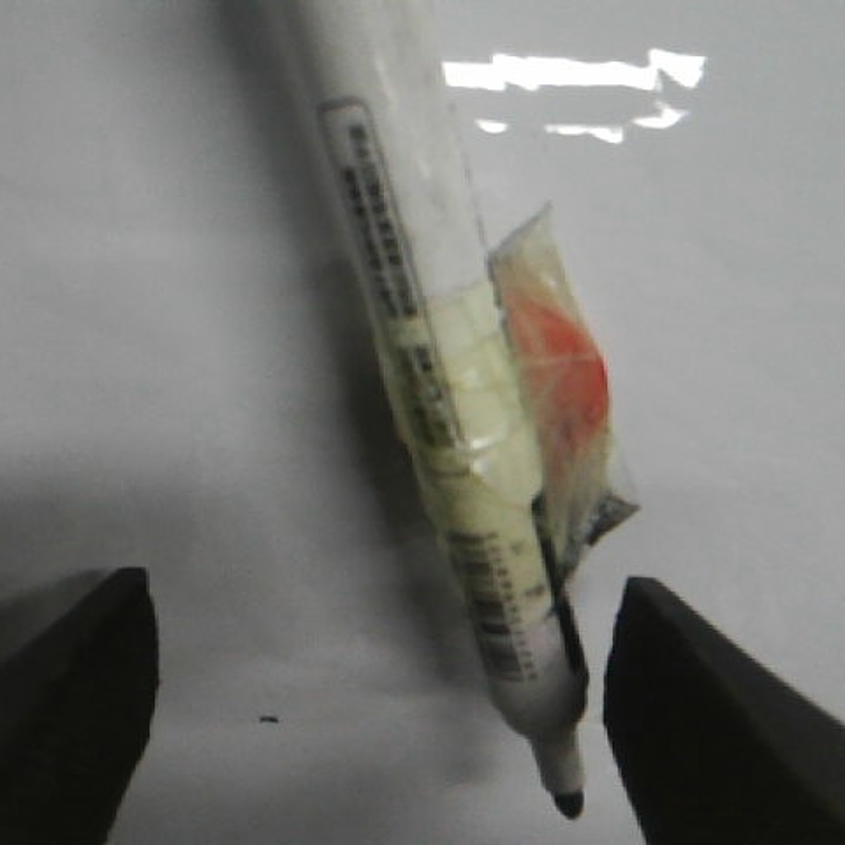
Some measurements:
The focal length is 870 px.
From this vantage point, how far off is the black-tipped marker?
5.0 inches
Do the fingers need to come up or go down in the wrist cam's view to aim at the black-tipped marker?
down
Which way is the black-tipped marker from the gripper, left or right?
right
